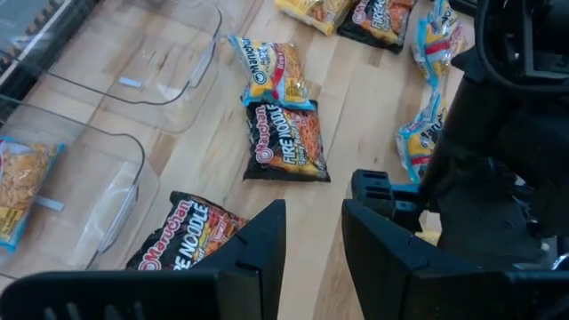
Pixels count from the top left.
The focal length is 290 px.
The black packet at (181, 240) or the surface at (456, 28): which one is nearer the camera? black packet at (181, 240)
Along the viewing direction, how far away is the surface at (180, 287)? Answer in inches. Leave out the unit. 1.4
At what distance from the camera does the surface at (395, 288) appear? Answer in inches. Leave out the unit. 2.6
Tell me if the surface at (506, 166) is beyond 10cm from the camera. Yes.
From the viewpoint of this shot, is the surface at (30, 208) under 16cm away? No.
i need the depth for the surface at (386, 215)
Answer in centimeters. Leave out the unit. 26.1
